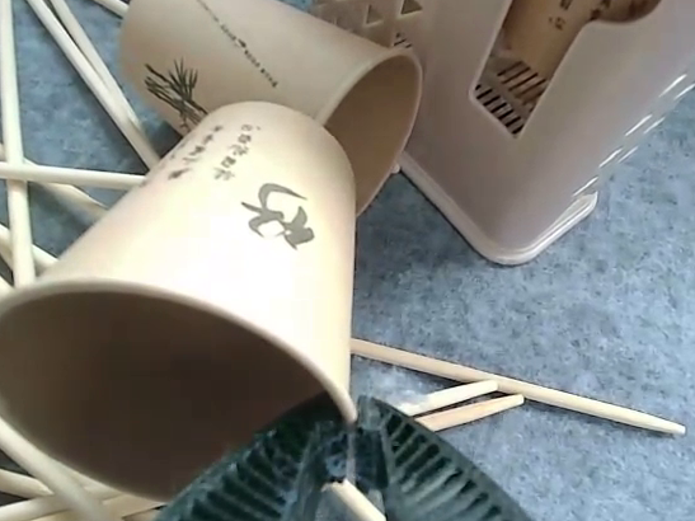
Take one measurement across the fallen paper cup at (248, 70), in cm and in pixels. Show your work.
Actual size ≈ 10.2 cm
Endpoints: (126, 15), (406, 143)
Size in the image = √((406 − 126)² + (143 − 15)²) = 308 px
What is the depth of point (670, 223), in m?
0.265
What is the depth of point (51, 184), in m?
0.203
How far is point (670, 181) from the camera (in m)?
0.276
